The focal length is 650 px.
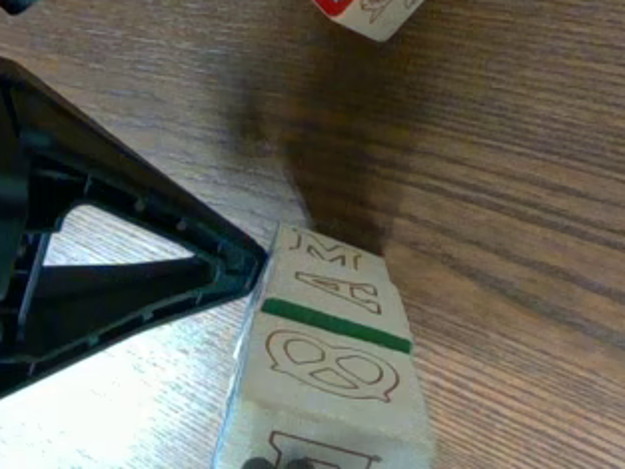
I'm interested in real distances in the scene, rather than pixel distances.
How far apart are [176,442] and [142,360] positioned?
3.0 centimetres

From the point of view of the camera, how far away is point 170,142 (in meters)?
0.210

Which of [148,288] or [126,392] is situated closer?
[148,288]

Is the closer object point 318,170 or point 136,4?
point 318,170

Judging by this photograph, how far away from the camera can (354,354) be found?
0.382 ft

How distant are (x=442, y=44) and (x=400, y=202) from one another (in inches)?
1.65

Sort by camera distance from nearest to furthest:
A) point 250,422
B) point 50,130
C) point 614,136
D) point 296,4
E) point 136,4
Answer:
1. point 250,422
2. point 50,130
3. point 614,136
4. point 296,4
5. point 136,4

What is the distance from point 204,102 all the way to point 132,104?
0.030 m

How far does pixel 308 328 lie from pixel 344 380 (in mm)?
16

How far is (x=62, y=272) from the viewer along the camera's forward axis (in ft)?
0.532

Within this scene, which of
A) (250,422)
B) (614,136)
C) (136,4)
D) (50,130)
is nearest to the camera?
(250,422)

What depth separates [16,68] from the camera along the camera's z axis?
139mm

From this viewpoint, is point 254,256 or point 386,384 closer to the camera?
point 386,384

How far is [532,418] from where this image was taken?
16.5 centimetres

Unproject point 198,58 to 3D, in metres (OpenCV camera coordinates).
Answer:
(-0.036, -0.055, 0.203)

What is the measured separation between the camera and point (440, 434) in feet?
0.578

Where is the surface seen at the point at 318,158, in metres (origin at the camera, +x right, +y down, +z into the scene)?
(0.001, -0.022, 0.187)

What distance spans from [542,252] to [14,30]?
0.203 meters

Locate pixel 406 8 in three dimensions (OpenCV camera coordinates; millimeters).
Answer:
(23, -57, 166)

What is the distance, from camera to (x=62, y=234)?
0.236 metres

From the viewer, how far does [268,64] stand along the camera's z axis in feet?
0.631

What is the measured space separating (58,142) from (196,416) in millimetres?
123

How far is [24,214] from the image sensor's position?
0.096m
